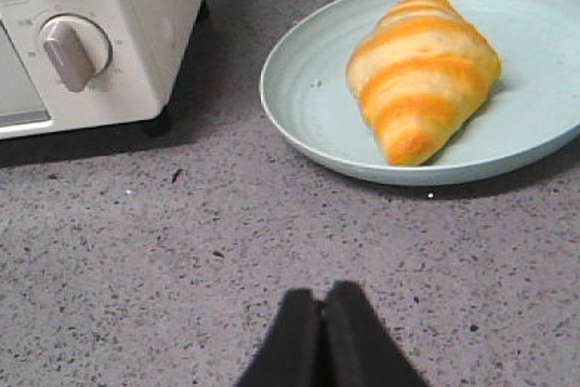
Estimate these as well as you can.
If I drew a straight line from the bread at column 419, row 76 to the pale blue-green plate at column 561, row 46, how long would it be? Use a full sentence.
Answer: The distance from the bread at column 419, row 76 to the pale blue-green plate at column 561, row 46 is 4.3 inches.
Please work out how wide the bread is. Use a full sentence.
Answer: The width across the bread works out to 3.0 inches.
I need to know which of the pale blue-green plate and the bread is farther from the camera. Use a full sentence.
Answer: Of the pale blue-green plate and the bread, the camera is farther from the pale blue-green plate.
